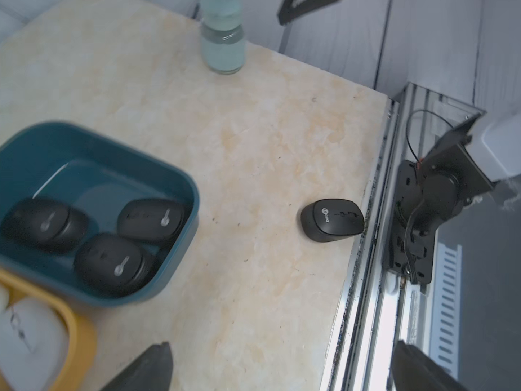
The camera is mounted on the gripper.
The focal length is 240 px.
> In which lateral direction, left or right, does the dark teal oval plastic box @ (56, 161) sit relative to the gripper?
left
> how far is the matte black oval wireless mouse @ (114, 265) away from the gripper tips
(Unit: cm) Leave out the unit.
25.2
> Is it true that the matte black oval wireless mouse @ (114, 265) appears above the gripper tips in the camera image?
yes
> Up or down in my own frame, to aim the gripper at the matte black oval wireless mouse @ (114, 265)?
down
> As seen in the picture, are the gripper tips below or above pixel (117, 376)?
above
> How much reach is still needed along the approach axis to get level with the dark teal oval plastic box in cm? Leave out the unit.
27.2
